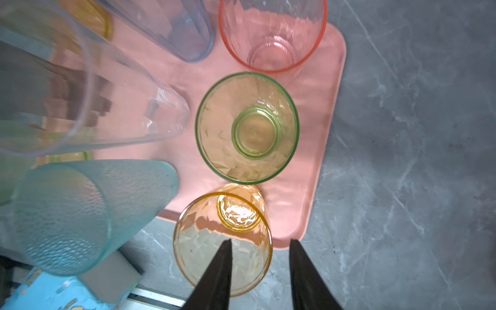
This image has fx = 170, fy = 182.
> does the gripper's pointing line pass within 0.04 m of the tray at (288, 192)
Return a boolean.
false
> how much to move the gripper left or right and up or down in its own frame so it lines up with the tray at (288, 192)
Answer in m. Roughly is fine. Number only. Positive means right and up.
[0.04, -0.06]
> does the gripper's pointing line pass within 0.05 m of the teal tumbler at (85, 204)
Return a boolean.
false
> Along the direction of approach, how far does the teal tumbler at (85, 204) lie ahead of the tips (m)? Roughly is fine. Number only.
0.03
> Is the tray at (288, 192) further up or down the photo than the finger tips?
up
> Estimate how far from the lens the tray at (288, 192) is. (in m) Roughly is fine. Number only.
0.23
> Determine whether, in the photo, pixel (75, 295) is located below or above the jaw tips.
below
